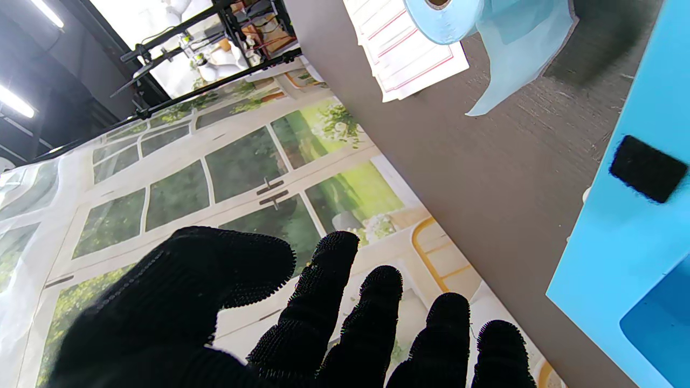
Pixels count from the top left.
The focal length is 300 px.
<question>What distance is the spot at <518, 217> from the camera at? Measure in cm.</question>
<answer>~32.3 centimetres</answer>
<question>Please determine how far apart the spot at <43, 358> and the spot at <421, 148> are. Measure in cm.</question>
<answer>~80.8 centimetres</answer>
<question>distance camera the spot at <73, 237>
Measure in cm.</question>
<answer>~75.4 centimetres</answer>
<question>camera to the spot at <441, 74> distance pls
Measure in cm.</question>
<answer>~32.3 centimetres</answer>
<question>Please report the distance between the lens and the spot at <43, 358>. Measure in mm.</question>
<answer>~557 millimetres</answer>
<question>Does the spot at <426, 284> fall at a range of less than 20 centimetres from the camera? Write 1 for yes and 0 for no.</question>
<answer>0</answer>
